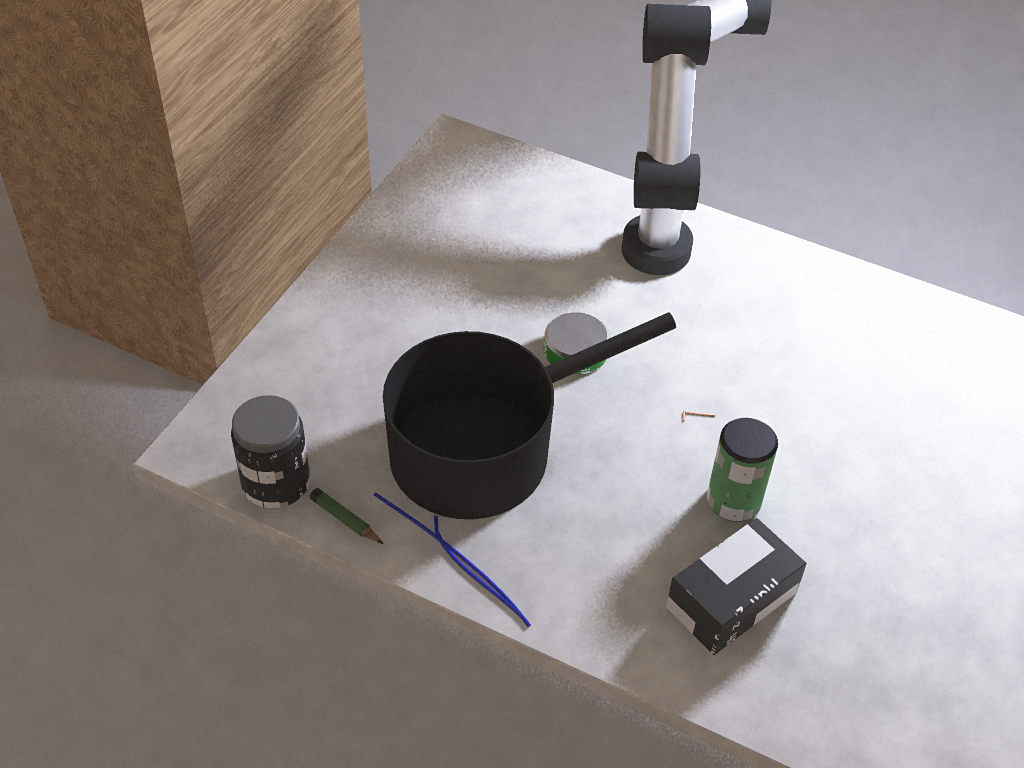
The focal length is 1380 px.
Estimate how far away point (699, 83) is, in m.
3.36
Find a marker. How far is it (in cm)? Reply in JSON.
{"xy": [343, 515], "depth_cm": 160.7}
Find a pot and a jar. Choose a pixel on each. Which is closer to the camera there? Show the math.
Pot: at (480, 417), depth ≈ 172.3 cm
Jar: at (270, 451), depth ≈ 154.7 cm
Compare the depths: 154.7 < 172.3
Closer to the camera: jar
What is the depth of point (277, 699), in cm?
225.5
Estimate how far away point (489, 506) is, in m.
1.61
